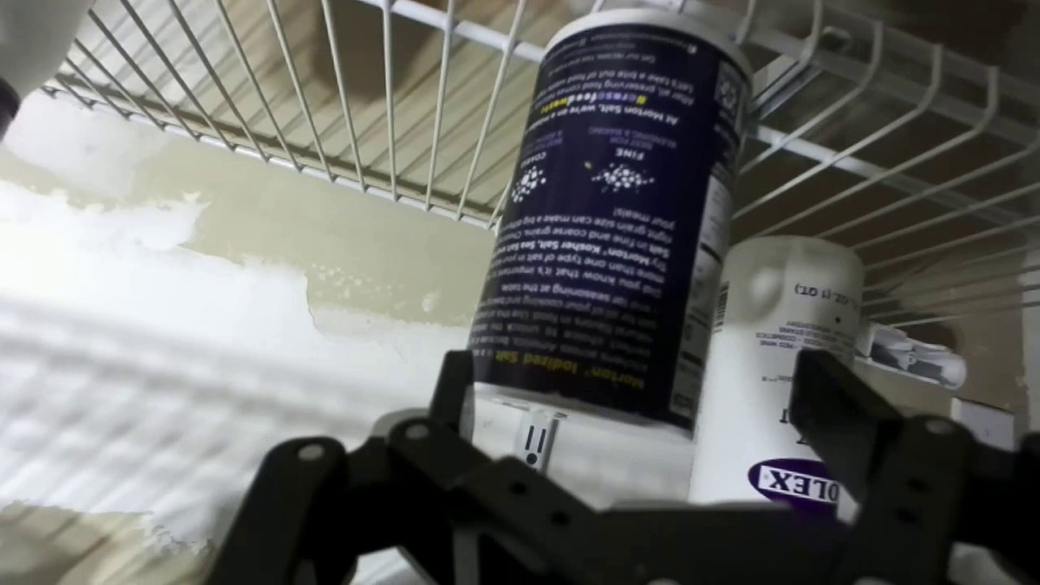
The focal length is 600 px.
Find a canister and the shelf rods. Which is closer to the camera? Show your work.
Canister: pixel (617, 212), depth ≈ 18.9 cm
Shelf rods: pixel (455, 28), depth ≈ 23.9 cm
Comparison: 18.9 < 23.9
Closer: canister
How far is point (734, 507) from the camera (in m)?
0.097
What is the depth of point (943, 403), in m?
0.576
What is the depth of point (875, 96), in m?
0.223
